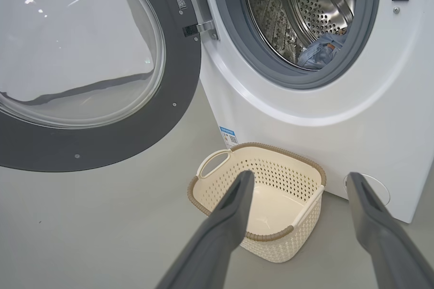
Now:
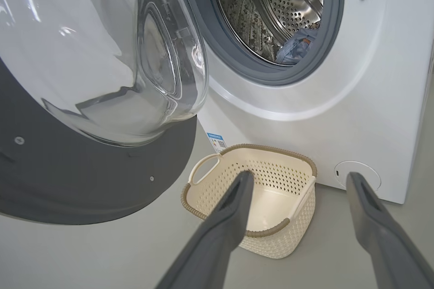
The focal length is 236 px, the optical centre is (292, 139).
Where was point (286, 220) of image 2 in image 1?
[290, 227]
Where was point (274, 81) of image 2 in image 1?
[293, 85]
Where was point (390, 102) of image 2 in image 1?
[412, 120]
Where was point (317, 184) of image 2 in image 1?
[324, 192]
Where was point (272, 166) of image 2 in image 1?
[281, 168]
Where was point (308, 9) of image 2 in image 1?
[335, 12]
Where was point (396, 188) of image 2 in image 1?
[405, 206]
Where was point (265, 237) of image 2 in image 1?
[266, 242]
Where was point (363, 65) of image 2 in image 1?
[389, 79]
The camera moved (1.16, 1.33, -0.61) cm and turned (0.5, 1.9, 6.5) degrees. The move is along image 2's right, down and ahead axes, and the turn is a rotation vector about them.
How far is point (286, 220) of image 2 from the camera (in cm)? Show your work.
Same point in image 1: (290, 227)
Lens distortion: small
Corrected for the turn = (290, 227) rotated by (-0.5, -1.9, -6.5) degrees = (292, 229)
Parallax in y = 229 − 220 = 9 px, too small to triangulate
Depth by eye ≈ 38.2 cm
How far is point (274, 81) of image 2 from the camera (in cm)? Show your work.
Same point in image 1: (293, 85)
Lens distortion: small
Corrected for the turn = (293, 85) rotated by (-0.5, -1.9, -6.5) degrees = (279, 88)
Parallax in y = 88 − 81 = 7 px, too small to triangulate
Depth by eye ≈ 48.0 cm
